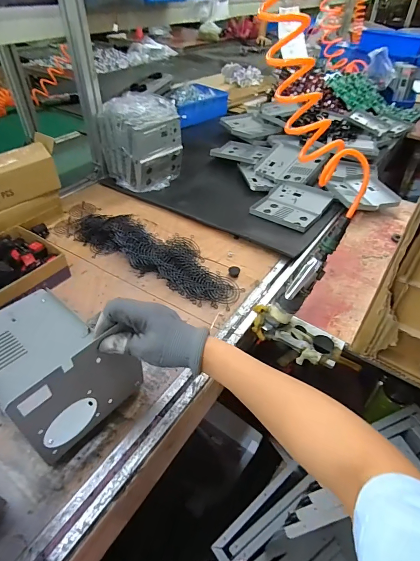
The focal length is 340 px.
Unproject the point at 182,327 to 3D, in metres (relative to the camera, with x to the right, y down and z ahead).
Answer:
(-0.030, 0.051, 0.363)

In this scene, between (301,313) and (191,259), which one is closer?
(301,313)

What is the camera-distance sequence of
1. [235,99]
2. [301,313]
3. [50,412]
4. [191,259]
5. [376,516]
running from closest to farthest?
[376,516] < [50,412] < [301,313] < [191,259] < [235,99]

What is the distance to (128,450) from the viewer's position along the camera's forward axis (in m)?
0.438

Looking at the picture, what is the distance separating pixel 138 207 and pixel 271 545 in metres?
0.777

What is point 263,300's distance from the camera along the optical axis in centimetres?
63.9

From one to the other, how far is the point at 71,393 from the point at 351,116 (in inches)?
51.28

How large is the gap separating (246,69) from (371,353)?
4.813 feet

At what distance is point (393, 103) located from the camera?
138.4cm

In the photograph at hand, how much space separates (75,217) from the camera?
32.87 inches

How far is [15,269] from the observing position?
0.628 metres

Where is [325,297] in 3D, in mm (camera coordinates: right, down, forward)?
(225, 34, 657)

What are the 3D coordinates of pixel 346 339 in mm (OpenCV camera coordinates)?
(234, 102, 578)

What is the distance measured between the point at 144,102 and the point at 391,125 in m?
0.944

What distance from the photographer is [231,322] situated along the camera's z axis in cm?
60.1

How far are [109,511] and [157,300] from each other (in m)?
0.343

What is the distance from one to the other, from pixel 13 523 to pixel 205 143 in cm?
104.3

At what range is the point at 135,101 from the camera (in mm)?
855

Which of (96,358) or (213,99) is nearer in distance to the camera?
(96,358)

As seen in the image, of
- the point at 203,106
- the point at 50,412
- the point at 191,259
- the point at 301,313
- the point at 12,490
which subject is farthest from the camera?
the point at 203,106

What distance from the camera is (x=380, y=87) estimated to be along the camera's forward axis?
56.84 inches

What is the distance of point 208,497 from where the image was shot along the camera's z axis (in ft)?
2.997

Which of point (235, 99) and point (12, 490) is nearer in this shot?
point (12, 490)
